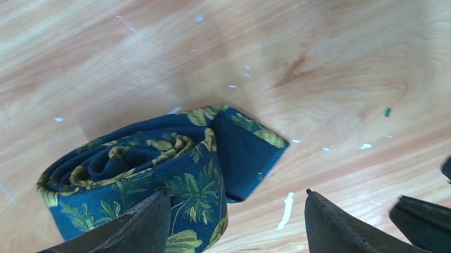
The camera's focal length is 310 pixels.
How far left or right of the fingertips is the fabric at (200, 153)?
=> Best guess: 0.7 inches to the left.
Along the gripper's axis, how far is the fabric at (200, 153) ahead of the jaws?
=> Still 0.7 inches.
